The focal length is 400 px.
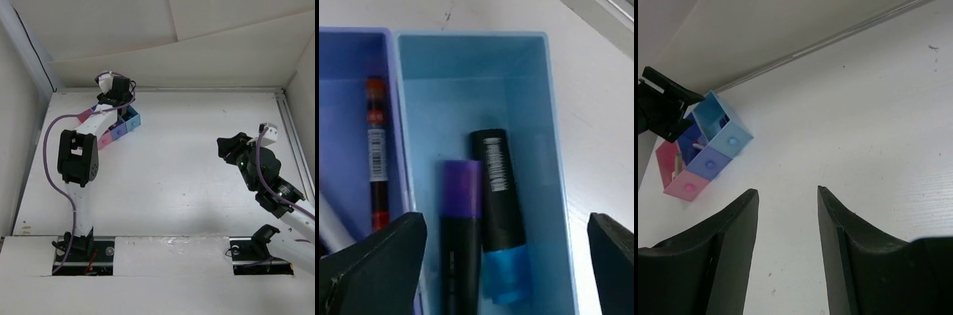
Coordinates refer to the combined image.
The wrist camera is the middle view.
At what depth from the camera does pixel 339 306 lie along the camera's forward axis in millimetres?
83

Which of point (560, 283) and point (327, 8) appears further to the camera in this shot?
point (327, 8)

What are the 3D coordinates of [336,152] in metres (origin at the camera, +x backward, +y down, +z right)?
(-0.234, -0.003, -0.079)

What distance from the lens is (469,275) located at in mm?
223

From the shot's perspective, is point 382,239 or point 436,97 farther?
point 436,97

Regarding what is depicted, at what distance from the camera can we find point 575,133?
274 millimetres

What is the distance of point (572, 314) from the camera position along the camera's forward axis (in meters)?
0.187

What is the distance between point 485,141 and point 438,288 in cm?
9.2

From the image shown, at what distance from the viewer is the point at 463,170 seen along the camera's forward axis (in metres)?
0.230

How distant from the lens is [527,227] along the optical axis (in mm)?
234

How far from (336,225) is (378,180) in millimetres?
34

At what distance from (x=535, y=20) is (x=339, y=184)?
0.168m

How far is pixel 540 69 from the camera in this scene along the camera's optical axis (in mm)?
201

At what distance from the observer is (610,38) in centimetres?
28.9

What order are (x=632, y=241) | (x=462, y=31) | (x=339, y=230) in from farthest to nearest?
(x=339, y=230), (x=462, y=31), (x=632, y=241)

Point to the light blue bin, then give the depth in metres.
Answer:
(544, 263), 0.216 metres

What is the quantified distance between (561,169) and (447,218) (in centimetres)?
7.7

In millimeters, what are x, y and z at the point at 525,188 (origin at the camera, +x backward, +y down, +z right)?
(-234, 19, 30)
